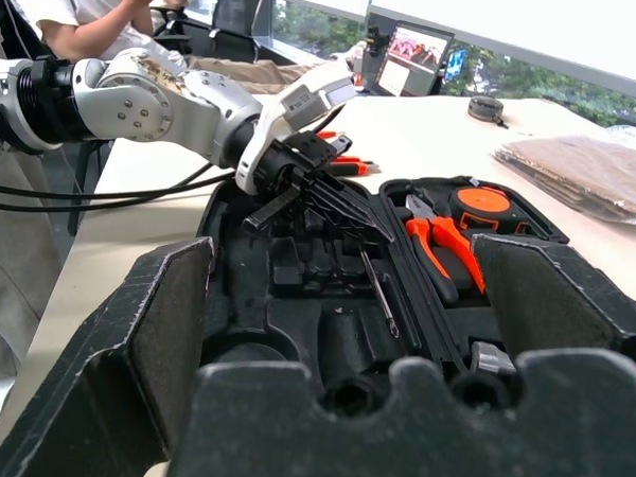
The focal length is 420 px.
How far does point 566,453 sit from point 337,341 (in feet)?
0.713

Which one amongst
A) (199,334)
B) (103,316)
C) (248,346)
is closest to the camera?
(103,316)

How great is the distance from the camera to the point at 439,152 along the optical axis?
573 mm

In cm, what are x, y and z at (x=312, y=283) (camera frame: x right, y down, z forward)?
(-0.4, 3.1, 28.8)

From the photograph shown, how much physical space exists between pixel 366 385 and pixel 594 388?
25 mm

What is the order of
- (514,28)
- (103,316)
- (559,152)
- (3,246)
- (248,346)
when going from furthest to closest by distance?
1. (514,28)
2. (3,246)
3. (559,152)
4. (248,346)
5. (103,316)

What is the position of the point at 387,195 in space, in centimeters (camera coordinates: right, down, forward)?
(6.5, -4.1, 39.5)

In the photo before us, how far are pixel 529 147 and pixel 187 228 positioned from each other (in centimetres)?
43.7

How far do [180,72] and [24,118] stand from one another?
113 millimetres

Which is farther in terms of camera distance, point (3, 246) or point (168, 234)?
point (3, 246)

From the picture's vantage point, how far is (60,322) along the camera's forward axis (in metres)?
0.265

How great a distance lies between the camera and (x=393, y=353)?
245 mm

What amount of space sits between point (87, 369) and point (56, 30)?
4.094ft

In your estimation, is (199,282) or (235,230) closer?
(199,282)

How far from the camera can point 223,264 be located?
0.979 feet

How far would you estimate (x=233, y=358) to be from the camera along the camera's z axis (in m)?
0.235

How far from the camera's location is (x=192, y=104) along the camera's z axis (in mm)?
297

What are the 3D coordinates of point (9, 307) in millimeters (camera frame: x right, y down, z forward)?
(-572, 129, 761)

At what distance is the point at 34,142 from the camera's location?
11.77 inches

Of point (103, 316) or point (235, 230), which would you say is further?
point (235, 230)

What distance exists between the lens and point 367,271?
0.294 meters

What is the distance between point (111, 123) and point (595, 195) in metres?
0.457

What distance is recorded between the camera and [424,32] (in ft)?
3.247
